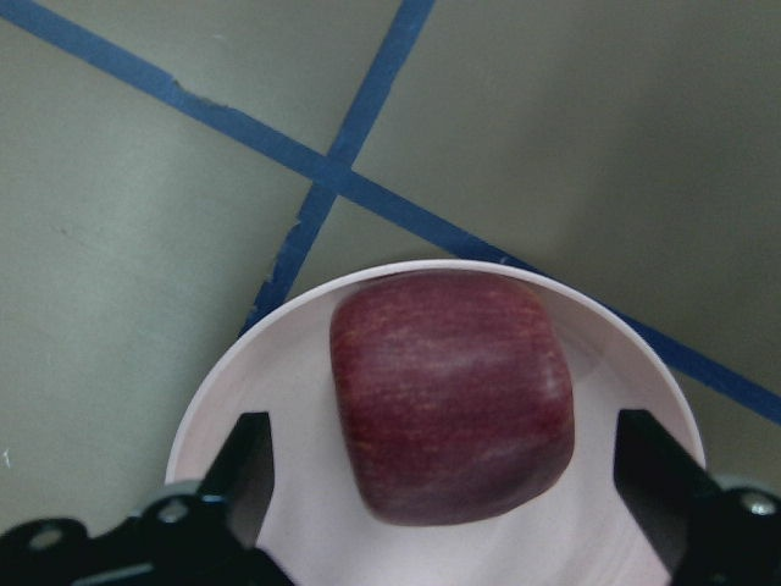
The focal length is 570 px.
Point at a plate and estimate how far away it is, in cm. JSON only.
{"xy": [574, 536], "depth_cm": 23.3}
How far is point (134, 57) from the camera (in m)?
0.194
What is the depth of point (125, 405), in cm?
22.3
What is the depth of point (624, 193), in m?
0.205
